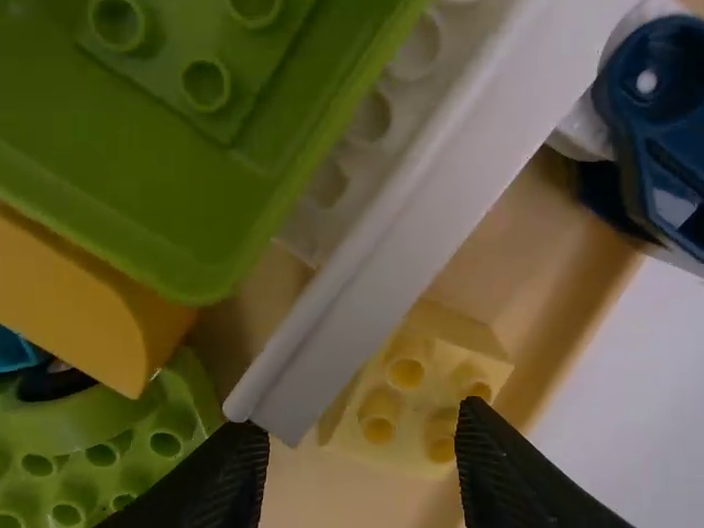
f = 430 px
Specify the displacement of the fingertips to the pale yellow block at (413, 397), resolved along the gripper's left-right, up-down and forward-back axes. Give it in cm.
1.1 cm right / 0.7 cm up / 0.0 cm forward.
